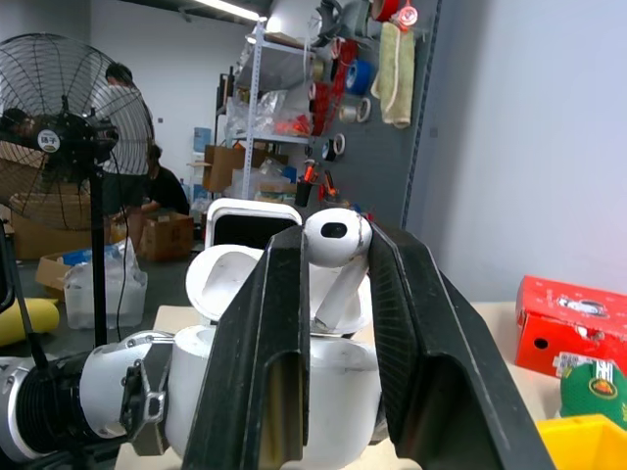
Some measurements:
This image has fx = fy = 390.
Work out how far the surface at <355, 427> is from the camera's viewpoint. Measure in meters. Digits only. 0.100
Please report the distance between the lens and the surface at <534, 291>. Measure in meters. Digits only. 0.658
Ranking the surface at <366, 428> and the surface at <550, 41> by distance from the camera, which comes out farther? surface at <550, 41>
